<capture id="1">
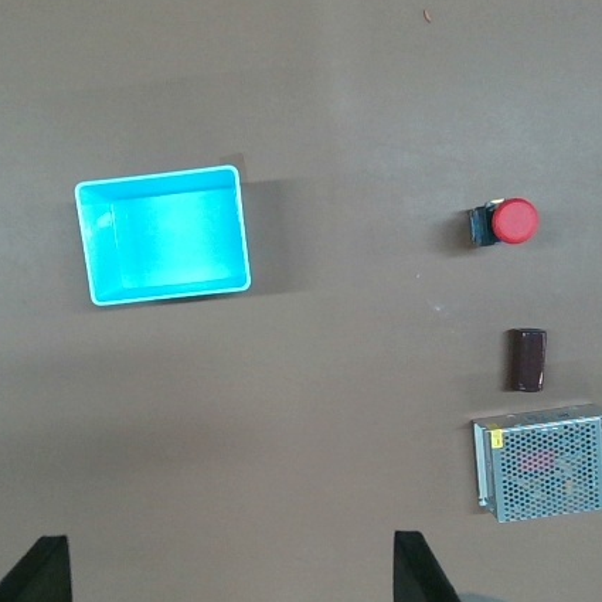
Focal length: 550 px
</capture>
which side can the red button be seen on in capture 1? Right
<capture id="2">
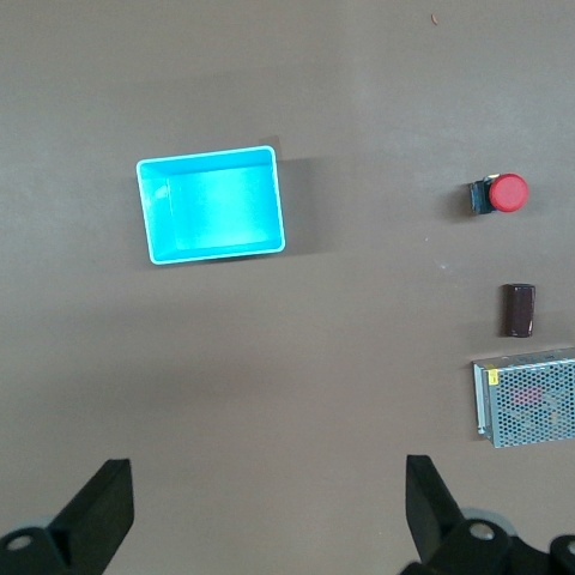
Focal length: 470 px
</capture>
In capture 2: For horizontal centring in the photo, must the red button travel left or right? Left
